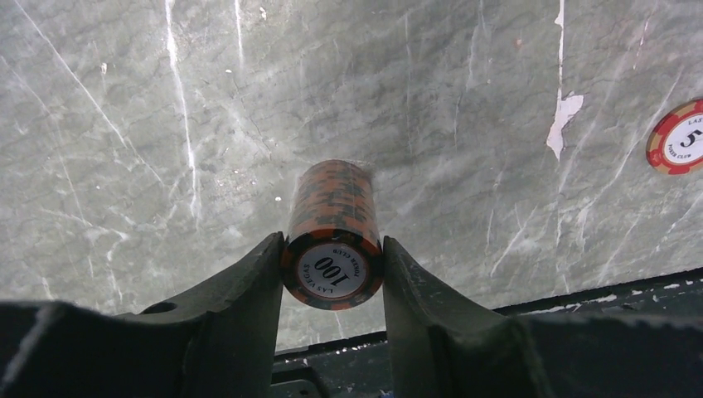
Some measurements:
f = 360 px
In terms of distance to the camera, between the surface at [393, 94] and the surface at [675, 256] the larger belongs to the surface at [675, 256].
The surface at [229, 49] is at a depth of 15.8 cm.
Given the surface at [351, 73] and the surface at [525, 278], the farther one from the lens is the surface at [525, 278].
